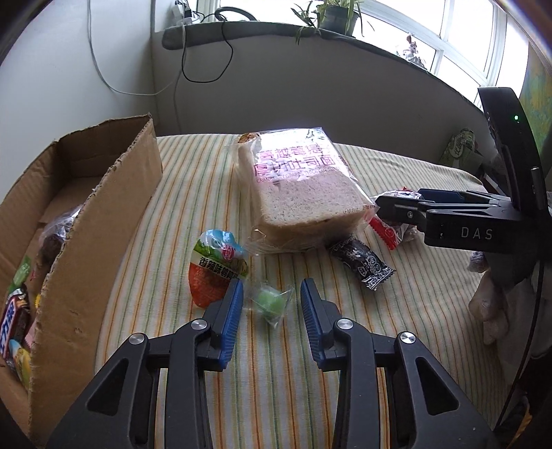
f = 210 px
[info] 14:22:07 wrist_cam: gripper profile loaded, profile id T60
Could you work out the distance between the small green candy at (271, 302) and the black wrapper at (362, 261) (mm)? Don't use digits.
Seventy-one millimetres.
What is the depth separation between the small green candy at (271, 302) and the spot at (198, 66), the farther of the two (mm)? Don't use digits.
Three hundred twenty-one millimetres.
If you measured from the camera, would the black wrapper at (362, 261) or the orange-and-green snack pouch at (216, 266) be closer?
The orange-and-green snack pouch.
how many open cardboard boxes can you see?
just one
What's the distance from my viewpoint to the spot at (373, 142) (mm)? Don't use digits.
Six hundred forty-six millimetres.
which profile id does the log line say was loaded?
the log says profile id T60 was loaded.
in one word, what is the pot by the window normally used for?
planting
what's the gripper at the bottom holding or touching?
a small green candy in a clear wrapper
